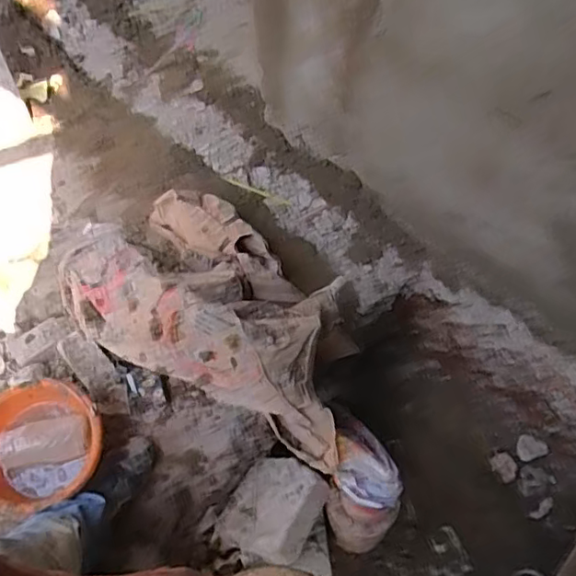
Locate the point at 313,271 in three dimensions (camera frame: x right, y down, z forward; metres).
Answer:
(0.064, -0.041, 1.487)

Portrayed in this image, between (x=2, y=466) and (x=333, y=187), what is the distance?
38.73 inches

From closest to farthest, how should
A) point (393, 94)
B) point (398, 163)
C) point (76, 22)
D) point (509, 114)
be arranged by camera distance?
point (509, 114) < point (393, 94) < point (398, 163) < point (76, 22)

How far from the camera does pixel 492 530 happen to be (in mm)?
1506

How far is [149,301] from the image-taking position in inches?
43.95

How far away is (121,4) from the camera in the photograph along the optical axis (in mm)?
1752

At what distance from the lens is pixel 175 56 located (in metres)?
1.725

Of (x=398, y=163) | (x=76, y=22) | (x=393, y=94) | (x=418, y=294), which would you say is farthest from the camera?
(x=76, y=22)

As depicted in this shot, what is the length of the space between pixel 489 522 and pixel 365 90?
43.63 inches

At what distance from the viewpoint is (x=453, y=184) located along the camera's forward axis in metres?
1.287

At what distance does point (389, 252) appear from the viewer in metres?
1.484

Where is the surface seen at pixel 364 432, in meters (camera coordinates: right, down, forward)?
(0.153, 0.287, 1.182)

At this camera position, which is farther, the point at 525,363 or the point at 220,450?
the point at 525,363

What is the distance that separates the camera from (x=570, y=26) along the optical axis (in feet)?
2.847

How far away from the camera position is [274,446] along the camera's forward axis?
139.4 cm

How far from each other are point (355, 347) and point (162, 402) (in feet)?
1.533

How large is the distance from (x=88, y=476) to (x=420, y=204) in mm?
925

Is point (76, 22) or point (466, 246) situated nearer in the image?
point (466, 246)

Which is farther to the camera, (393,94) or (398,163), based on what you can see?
(398,163)

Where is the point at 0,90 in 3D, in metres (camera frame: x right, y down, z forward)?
(-0.797, -0.547, 1.612)

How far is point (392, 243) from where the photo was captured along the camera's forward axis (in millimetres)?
1483

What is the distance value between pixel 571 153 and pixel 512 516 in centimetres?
95.1

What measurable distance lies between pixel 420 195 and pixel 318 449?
626 millimetres
